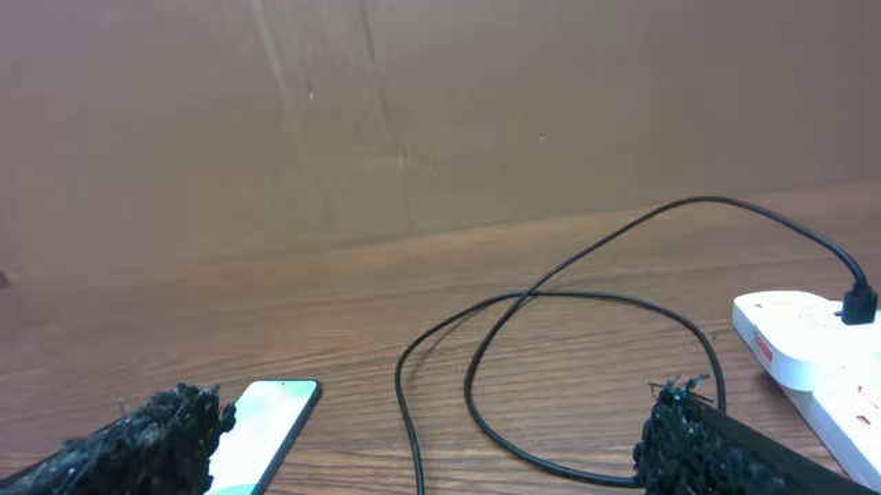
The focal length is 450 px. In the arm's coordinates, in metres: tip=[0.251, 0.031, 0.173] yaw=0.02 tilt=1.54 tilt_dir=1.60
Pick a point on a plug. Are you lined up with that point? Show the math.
Plug: pixel (861, 300)
Spot straight below the gripper: below the image
Offset right in the image ~ 0.223 m
Offset up in the image ~ 0.146 m
Image right, in the arm's axes = (cos(yaw), sin(yaw)) = (cos(0.02), sin(0.02)) = (1.000, 0.020)
Image up, in the arm's axes = (-sin(yaw), cos(yaw)) = (-0.020, 1.000)
Move = offset right * image right + offset up * image up = 0.223 * (1.000, 0.020) + 0.146 * (-0.020, 1.000) = (0.220, 0.150) m
Target = tip + move = (0.251, 0.031) + (0.220, 0.150) = (0.471, 0.181) m
Length of the move = sqrt(0.220**2 + 0.150**2) = 0.266 m
Lined up (within 0.02 m)? 0.266 >= 0.02, so no
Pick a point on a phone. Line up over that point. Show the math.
Phone: pixel (277, 403)
Spot straight below the gripper: below the image
Offset right in the image ~ -0.179 m
Offset up in the image ~ 0.211 m
Image right, in the arm's axes = (cos(yaw), sin(yaw)) = (cos(0.02), sin(0.02)) = (1.000, 0.020)
Image up, in the arm's axes = (-sin(yaw), cos(yaw)) = (-0.020, 1.000)
Move = offset right * image right + offset up * image up = -0.179 * (1.000, 0.020) + 0.211 * (-0.020, 1.000) = (-0.183, 0.207) m
Target = tip + move = (0.251, 0.031) + (-0.183, 0.207) = (0.068, 0.238) m
Length of the move = sqrt((-0.183)**2 + 0.207**2) = 0.276 m
Lined up to begin with (within 0.02 m)? 0.276 >= 0.02, so no
